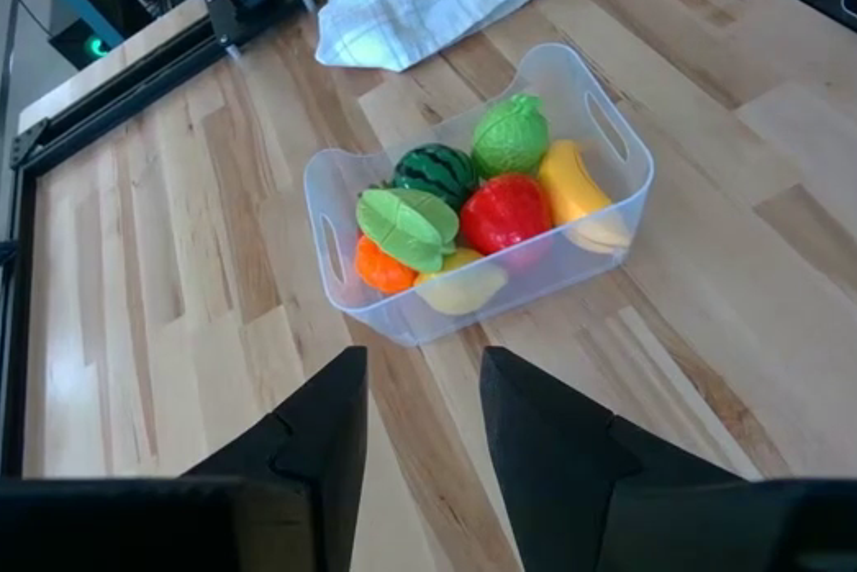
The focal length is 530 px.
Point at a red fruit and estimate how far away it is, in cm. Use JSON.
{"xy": [503, 217], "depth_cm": 32.3}
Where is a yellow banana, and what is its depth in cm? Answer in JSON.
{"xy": [575, 195], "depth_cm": 32.5}
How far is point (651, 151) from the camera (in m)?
0.366
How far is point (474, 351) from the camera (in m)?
0.349
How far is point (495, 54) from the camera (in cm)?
46.6
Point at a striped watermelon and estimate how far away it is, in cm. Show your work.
Pixel: (435, 171)
Edges: (402, 159), (475, 187)
Span in the image = sqrt((475 - 402)^2 + (187 - 159)^2) = 78 px
Physical span: about 5.4 cm
Depth = focal length * physical span / span in the image = 530 * 5.4 / 78 = 36.7 cm
